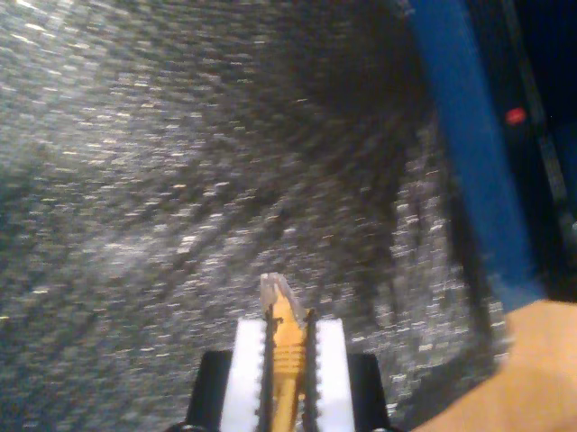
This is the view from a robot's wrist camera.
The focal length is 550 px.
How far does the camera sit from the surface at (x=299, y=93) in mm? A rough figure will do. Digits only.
342
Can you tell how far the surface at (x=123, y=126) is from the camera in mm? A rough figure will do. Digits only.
306
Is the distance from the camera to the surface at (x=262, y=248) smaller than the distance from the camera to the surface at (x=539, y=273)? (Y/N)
Y
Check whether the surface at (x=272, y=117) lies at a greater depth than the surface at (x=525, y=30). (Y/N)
N
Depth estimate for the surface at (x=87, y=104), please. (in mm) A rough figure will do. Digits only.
301
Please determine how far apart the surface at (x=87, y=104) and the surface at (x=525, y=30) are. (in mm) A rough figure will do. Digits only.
307
